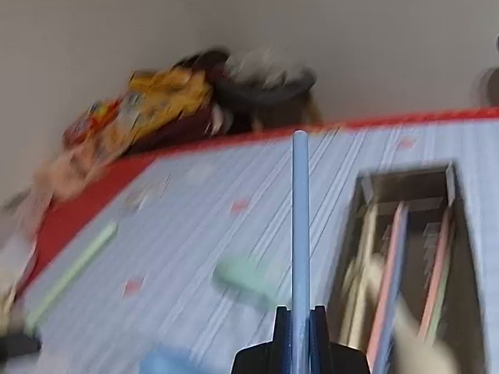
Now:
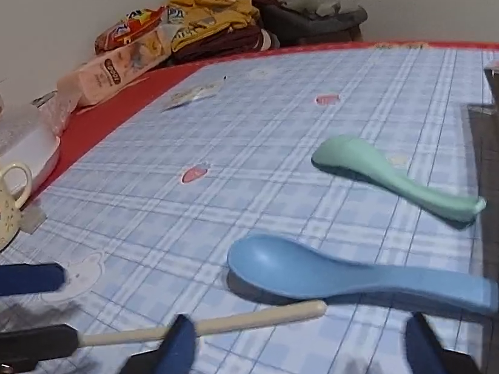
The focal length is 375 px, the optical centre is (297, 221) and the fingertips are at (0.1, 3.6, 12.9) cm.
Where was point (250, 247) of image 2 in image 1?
[155, 359]
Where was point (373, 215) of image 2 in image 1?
[244, 330]
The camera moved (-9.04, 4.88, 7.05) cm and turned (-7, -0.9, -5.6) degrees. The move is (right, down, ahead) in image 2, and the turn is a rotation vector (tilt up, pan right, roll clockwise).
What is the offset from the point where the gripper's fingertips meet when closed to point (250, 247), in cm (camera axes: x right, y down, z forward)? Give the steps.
Match in image 1: (155, 359)
Lens distortion: too large to triangulate
Estimated depth ~ 19.8 cm
Right of the camera = (x - centre x) * depth / focal length = (250 - 297) * 19.8 / 375 = -2.5 cm
Down from the camera = (y - centre y) * depth / focal length = (247 - 221) * 19.8 / 375 = 1.4 cm
From the fingertips = (right, down, depth) - fingertips = (-2.5, 1.4, 19.8) - (0.1, 3.6, 12.9) = (-2.6, -2.2, 6.9) cm
Would the fingertips close on that exact spot? no
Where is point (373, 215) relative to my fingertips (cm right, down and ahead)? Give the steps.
Match in image 1: (244, 330)
Lens distortion: small
With the camera's turn undone = (244, 330) rotated by (7, 0.9, 5.6) degrees = (243, 276)
Shift in x = 243 - 373 = -130 px
Pixels from centre = 243 - 297 = -54 px
Depth = (focal length * move right - pixels from centre * move ahead) / shift = (375 * (-9.04) - (-54) * 7.05) / (-130) = (-3390 - (-380.7)) / (-130) = -3009.3 / (-130) = 23.1 cm
Right of the camera = (x - centre x) * depth / focal length = (373 - 297) * 23.1 / 375 = 4.7 cm
Down from the camera = (y - centre y) * depth / focal length = (215 - 221) * 23.1 / 375 = -0.4 cm
From the fingertips = (right, down, depth) - fingertips = (4.7, -0.4, 23.1) - (0.1, 3.6, 12.9) = (4.6, -4.0, 10.2) cm
Would the fingertips close on that exact spot? no
